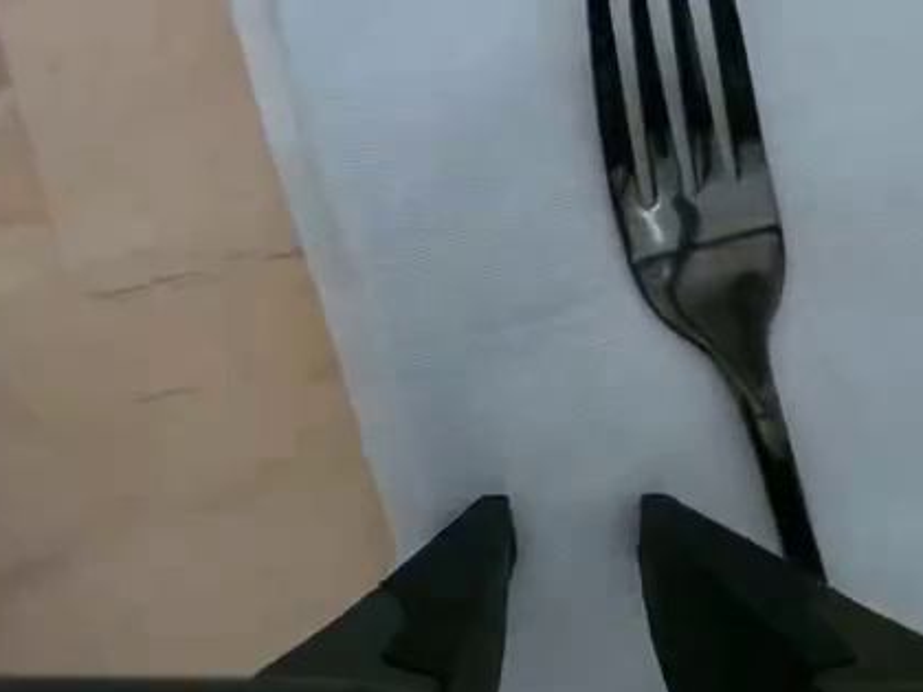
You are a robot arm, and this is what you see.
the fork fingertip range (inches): 2
